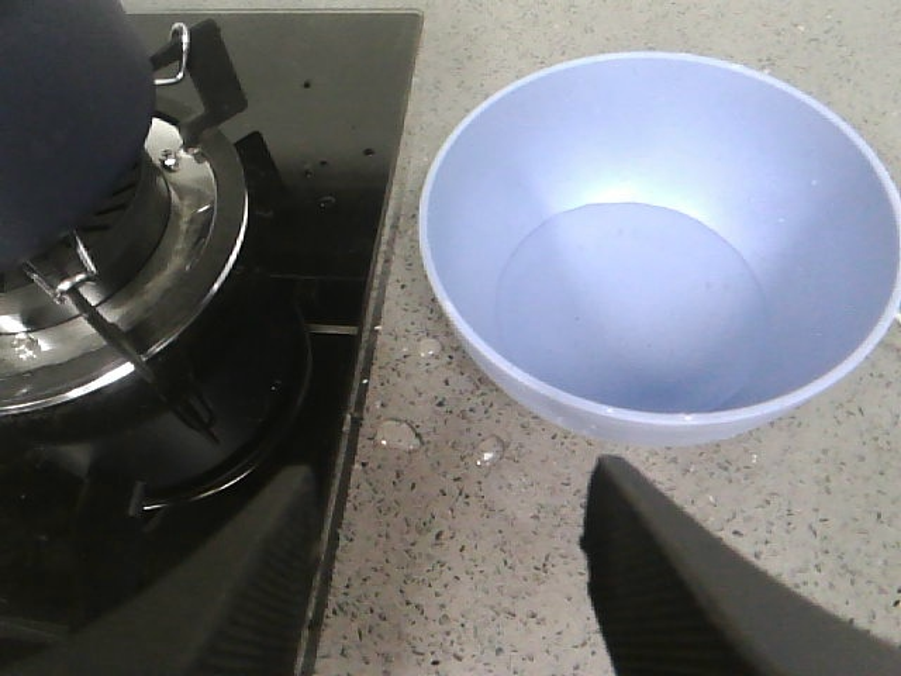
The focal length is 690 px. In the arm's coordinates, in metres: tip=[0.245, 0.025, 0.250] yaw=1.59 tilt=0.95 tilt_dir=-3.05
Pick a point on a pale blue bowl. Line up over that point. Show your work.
Pale blue bowl: at (663, 240)
Where the gripper would land: (504, 641)
Gap right in the image ≈ 0.078 m
Gap up in the image ≈ 0.149 m
Image right, in the arm's axes = (cos(yaw), sin(yaw)) = (cos(1.59), sin(1.59)) = (-0.019, 1.000)
Image up, in the arm's axes = (-sin(yaw), cos(yaw)) = (-1.000, -0.019)
Move = gap right × image right + gap up × image up = 0.078 × (-0.019, 1.000) + 0.149 × (-1.000, -0.019) = (-0.150, 0.075) m
New position = tip + move = (0.245, 0.025) + (-0.150, 0.075) = (0.095, 0.100) m
Length of the move = √((-0.150)² + 0.075²) = 0.168 m
Lined up before moving (within 0.02 m)? 0.168 ≥ 0.02, so no
